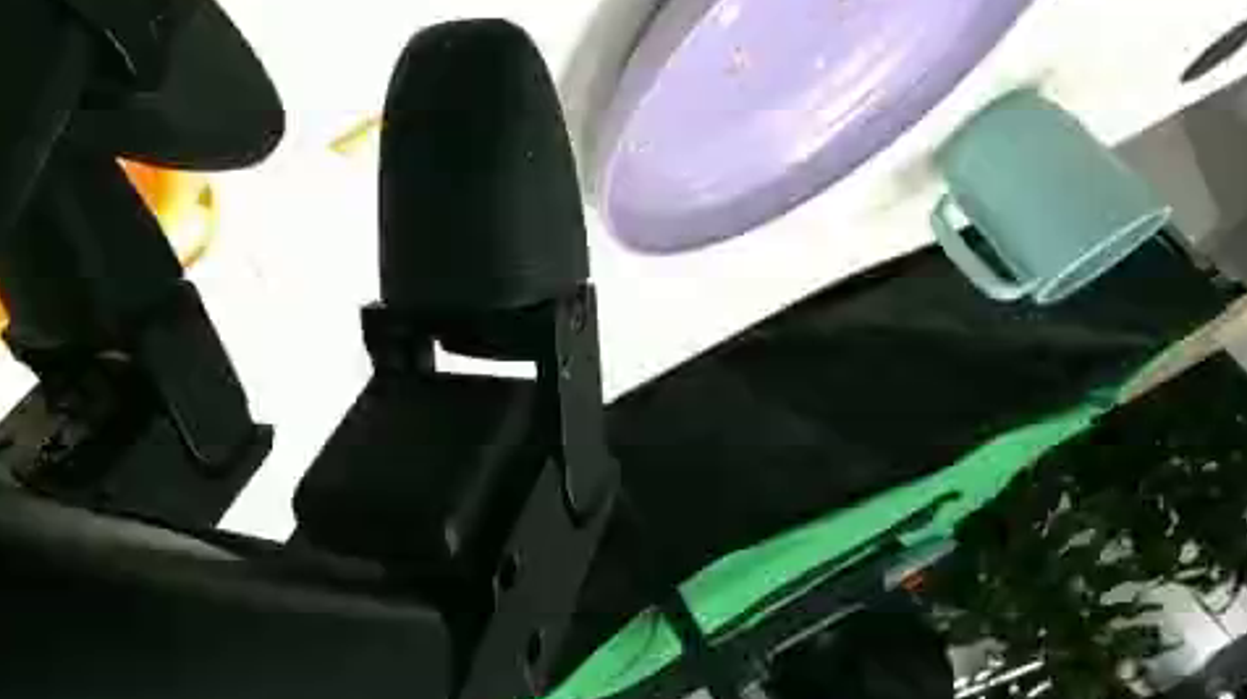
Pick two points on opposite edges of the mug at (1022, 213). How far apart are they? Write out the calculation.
Actual span ≈ 9.1 cm
Edge pixels: (962, 269), (1099, 143)
Span in the image = √((1099 − 962)² + (269 − 143)²) = 186 px
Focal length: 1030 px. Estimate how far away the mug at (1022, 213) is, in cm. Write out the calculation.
Depth = focal length × actual span ÷ span in the image = 1030 × 9.1 ÷ 186 = 50.4 cm
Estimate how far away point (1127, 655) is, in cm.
392.2
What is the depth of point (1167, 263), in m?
1.10
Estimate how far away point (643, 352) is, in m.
0.59
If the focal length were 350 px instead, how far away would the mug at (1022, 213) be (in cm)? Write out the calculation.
Depth = focal length × actual span ÷ span in the image = 350 × 9.1 ÷ 186 = 17.1 cm
